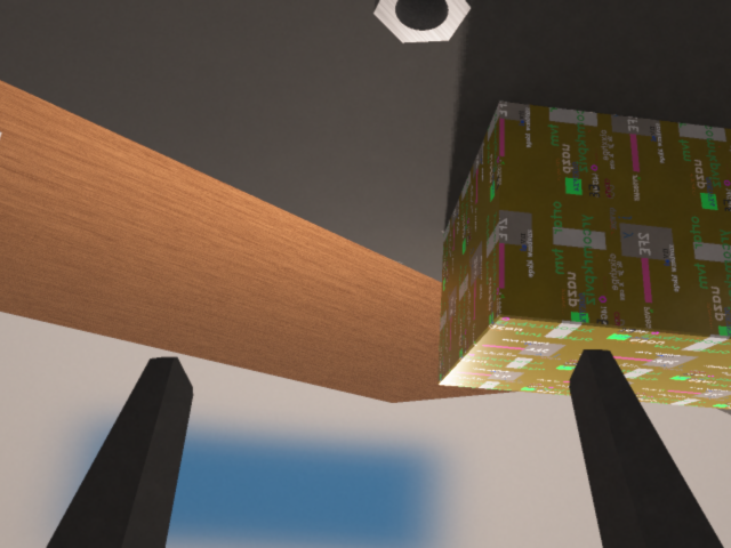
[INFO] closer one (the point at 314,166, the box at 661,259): box at 661,259
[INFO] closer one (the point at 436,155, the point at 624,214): point at 624,214
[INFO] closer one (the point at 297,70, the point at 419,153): point at 297,70
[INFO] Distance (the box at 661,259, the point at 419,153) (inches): 4.6
